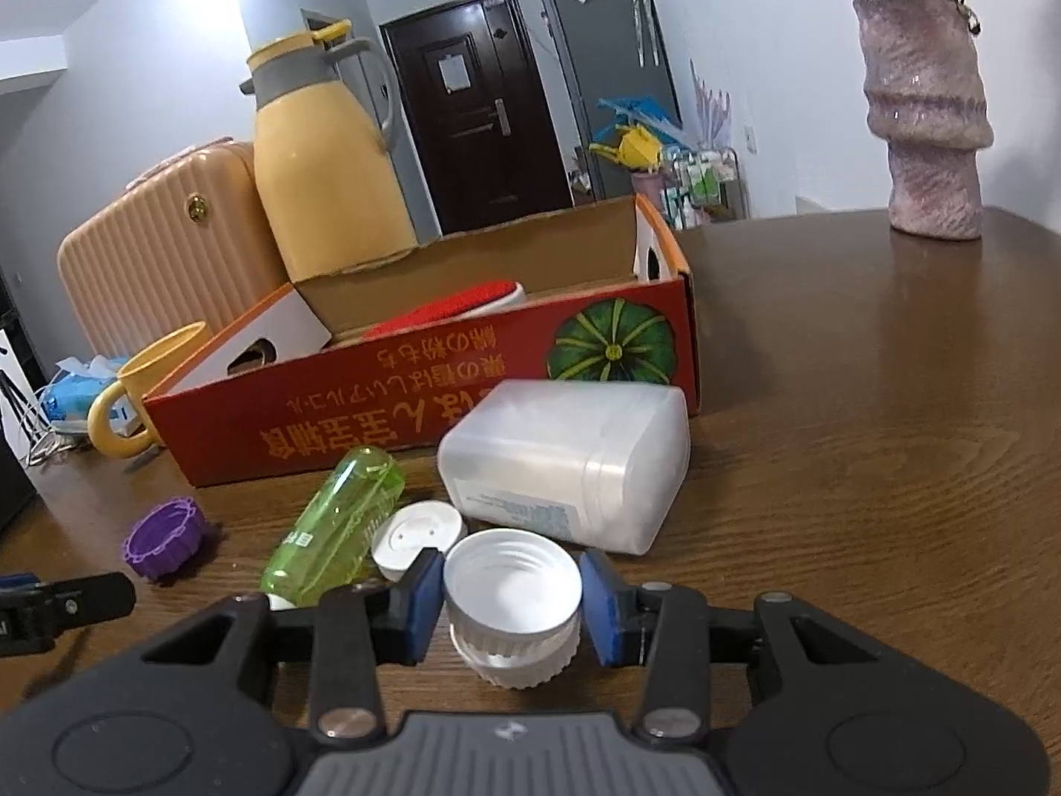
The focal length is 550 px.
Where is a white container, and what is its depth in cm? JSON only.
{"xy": [586, 463], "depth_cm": 18.4}
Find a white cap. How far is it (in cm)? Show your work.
Location: (418, 526)
Edge pixels: (374, 558), (457, 511)
Apparent size = √((457 - 374)² + (558 - 511)²) = 95 px
Physical size ≈ 3.9 cm
Distance = focal length × physical size / apparent size = 550 × 3.9 / 95 = 22.6 cm
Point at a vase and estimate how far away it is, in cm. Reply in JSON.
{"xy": [924, 87], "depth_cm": 30.7}
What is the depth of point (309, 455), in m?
0.297
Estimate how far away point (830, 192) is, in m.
1.056
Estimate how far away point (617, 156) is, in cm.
248.4
